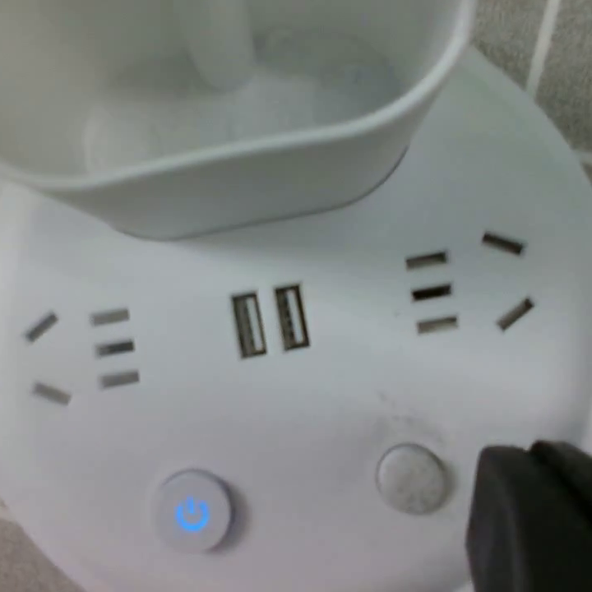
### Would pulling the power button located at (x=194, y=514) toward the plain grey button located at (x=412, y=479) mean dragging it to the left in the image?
No

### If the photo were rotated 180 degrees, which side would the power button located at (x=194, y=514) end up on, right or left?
Right

